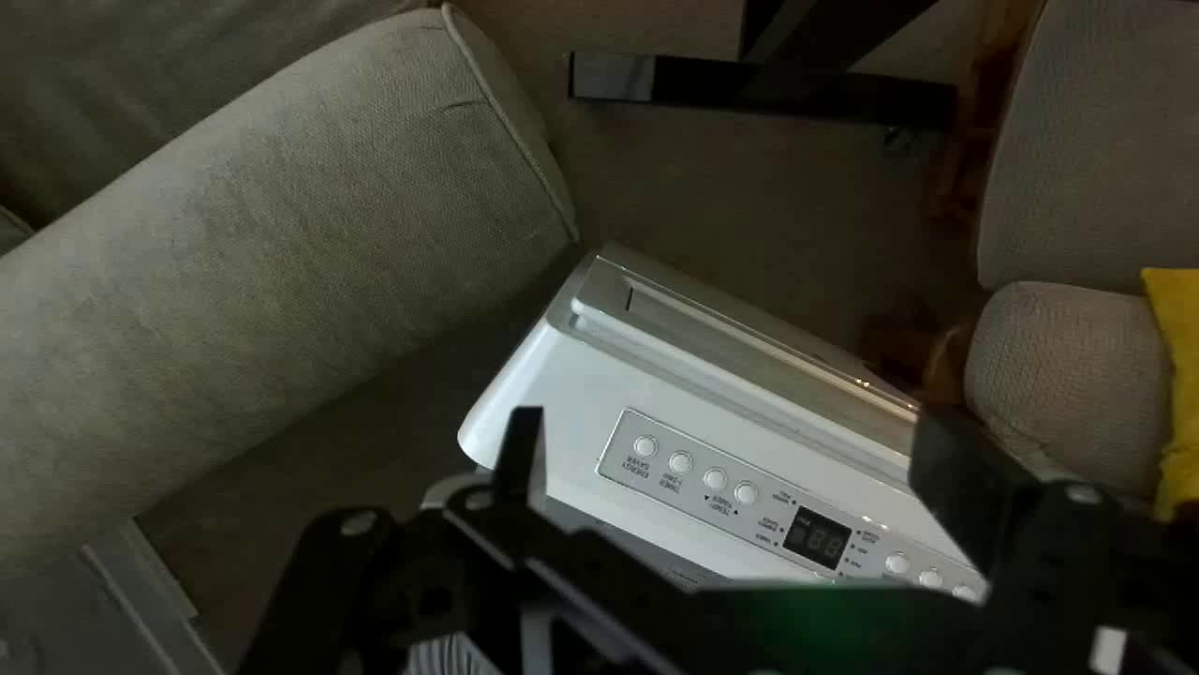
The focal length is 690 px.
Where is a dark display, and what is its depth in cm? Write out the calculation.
Location: (816, 537)
Endpoints: (790, 525), (843, 550)
Apparent size = √((843 - 790)² + (550 - 525)²) = 59 px
True size ≈ 3.9 cm
Depth = focal length · true size / apparent size = 690 · 3.9 / 59 = 45.6 cm
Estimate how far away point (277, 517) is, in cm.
130.9
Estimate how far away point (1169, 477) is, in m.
0.759
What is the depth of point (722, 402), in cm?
45.5
